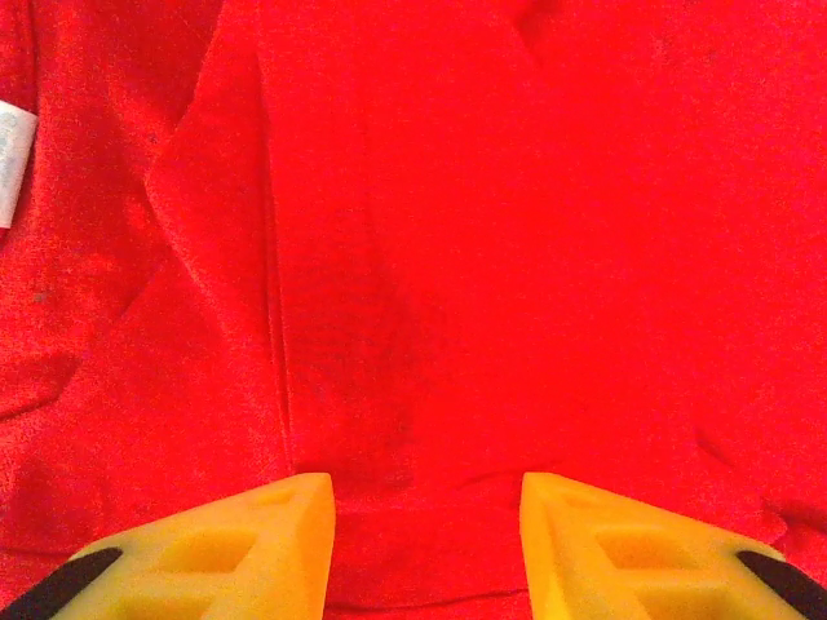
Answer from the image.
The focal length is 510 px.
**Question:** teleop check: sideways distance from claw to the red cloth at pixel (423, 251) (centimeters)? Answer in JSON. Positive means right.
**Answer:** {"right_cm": -0.1}

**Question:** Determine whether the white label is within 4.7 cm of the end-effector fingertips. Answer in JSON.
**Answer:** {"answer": false}

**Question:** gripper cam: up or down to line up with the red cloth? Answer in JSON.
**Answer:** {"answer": "up"}

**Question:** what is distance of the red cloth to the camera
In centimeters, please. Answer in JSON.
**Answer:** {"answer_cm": 11.8}

